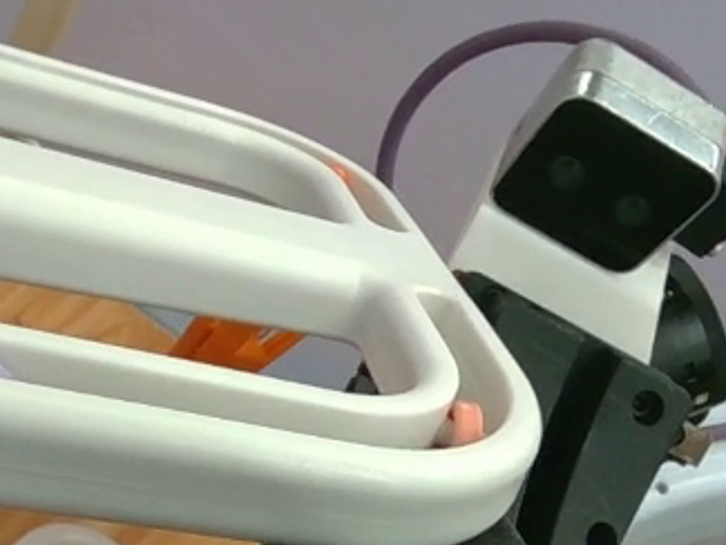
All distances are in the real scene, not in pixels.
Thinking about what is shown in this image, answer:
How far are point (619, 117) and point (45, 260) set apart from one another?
12.2 cm

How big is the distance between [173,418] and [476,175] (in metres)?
0.742

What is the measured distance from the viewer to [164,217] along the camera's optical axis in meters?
0.145

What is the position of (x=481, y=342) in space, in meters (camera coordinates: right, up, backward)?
(0.017, -0.010, -0.139)

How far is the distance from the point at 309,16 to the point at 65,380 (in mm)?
746

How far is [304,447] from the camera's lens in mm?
101

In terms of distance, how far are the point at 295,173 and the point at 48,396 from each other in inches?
3.86

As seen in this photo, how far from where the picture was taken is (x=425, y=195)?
0.846 metres

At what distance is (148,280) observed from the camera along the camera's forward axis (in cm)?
14.4

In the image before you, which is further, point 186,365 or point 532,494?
point 532,494

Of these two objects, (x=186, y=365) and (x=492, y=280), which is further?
(x=492, y=280)

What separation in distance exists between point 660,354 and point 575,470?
0.103 metres

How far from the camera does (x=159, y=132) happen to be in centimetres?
17.9

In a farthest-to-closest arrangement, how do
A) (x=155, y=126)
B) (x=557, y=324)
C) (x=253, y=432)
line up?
(x=557, y=324)
(x=155, y=126)
(x=253, y=432)

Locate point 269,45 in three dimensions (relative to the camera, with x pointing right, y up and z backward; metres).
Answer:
(-0.077, 0.186, -0.834)

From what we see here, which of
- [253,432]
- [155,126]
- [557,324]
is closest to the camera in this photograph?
[253,432]

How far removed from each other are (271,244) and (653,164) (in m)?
0.099

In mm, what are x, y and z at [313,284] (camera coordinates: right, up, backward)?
(-7, -2, -148)

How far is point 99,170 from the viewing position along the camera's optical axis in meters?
0.148

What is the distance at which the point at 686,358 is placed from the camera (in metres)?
0.292

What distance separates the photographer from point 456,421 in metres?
0.121

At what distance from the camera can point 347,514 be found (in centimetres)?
10.3
